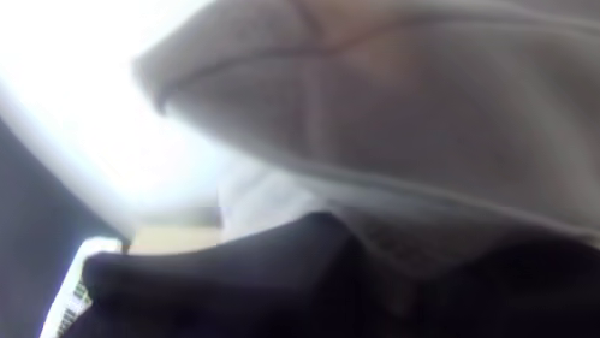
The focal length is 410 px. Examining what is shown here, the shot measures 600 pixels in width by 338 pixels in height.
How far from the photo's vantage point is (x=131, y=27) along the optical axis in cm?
57.6

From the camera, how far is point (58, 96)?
0.890 meters

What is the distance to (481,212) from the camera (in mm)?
71

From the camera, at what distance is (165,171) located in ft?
3.001

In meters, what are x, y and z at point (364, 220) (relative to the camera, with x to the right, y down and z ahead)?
(0.012, 0.010, 0.079)

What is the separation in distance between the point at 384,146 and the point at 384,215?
13 millimetres

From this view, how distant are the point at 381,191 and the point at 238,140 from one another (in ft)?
0.099

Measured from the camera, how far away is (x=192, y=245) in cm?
75.1

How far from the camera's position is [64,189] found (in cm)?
159.7

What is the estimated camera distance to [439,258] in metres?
0.076

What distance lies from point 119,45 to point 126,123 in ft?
0.748

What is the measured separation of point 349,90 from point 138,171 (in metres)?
0.999

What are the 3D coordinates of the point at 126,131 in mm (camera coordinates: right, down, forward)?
(-383, -65, 847)

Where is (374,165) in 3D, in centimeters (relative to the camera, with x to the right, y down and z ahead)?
(1.4, -0.1, 7.5)

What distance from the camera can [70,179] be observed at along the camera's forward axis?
4.631 feet

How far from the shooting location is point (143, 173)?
0.982 m

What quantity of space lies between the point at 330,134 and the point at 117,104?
800mm

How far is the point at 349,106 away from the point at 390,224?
24 mm
